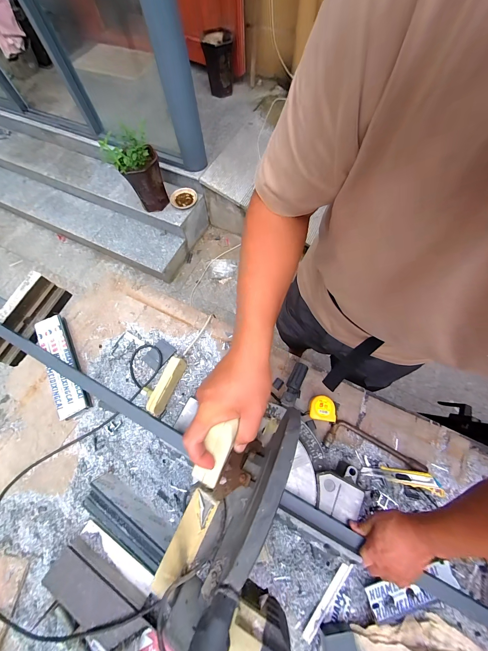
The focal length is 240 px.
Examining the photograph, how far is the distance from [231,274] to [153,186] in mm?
704

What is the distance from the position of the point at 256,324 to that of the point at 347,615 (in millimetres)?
702

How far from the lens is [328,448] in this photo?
0.648 meters

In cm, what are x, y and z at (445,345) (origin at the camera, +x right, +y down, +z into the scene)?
(23.7, 2.4, 28.5)

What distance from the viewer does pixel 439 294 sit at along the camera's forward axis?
0.793 ft

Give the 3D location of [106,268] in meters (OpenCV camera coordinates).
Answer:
(-0.989, -0.411, 1.739)

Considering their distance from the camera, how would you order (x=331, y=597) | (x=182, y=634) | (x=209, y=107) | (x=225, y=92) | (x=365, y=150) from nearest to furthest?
(x=365, y=150) < (x=182, y=634) < (x=331, y=597) < (x=209, y=107) < (x=225, y=92)

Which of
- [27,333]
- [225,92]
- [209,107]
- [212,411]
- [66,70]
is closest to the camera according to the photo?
[212,411]

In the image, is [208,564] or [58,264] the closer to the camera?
[208,564]

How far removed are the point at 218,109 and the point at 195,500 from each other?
89.24 inches

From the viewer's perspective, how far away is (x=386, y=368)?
66.2 cm

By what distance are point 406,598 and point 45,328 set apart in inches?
46.38

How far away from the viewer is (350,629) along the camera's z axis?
0.514 metres

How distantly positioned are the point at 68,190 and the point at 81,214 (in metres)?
0.212

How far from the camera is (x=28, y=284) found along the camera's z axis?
2.624 ft

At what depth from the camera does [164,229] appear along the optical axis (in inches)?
65.67

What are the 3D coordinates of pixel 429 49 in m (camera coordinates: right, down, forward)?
(0.105, -0.156, 0.137)

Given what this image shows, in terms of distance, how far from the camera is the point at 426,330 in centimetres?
29.0

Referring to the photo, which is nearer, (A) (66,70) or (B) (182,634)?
(B) (182,634)

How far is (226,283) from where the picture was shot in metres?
1.650

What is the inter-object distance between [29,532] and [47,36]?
2.159 meters

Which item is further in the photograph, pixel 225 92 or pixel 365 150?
pixel 225 92

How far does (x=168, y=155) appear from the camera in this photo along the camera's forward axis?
1540 mm
